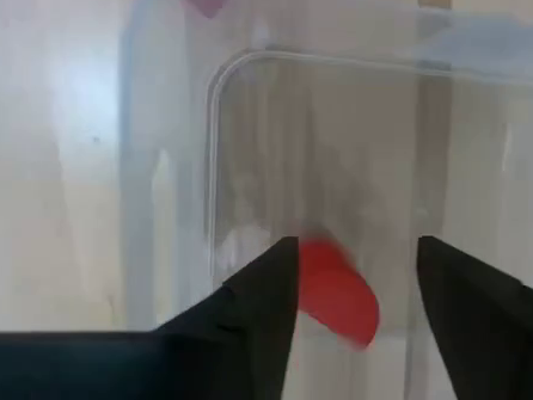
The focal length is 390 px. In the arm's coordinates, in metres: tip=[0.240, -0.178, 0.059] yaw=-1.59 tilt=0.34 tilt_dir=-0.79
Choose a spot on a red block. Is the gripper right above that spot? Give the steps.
Red block: at (336, 305)
Where the gripper would land: (314, 220)
Error right in the image ~ 0.004 m
Error up in the image ~ -0.027 m
Image right, in the arm's axes = (cos(yaw), sin(yaw)) = (cos(-1.59), sin(-1.59)) = (-0.019, -1.000)
Image up, in the arm's axes = (-sin(yaw), cos(yaw)) = (1.000, -0.019)
Move = error right * image right + error up * image up = 0.004 * (-0.019, -1.000) + (-0.027) * (1.000, -0.019) = (-0.027, -0.003) m
Goal = tip + move = (0.240, -0.178) + (-0.027, -0.003) = (0.213, -0.181) m
Distance to move = sqrt((-0.027)**2 + (-0.003)**2) = 0.027 m
Lined up (within 0.02 m)? 0.027 >= 0.02, so no
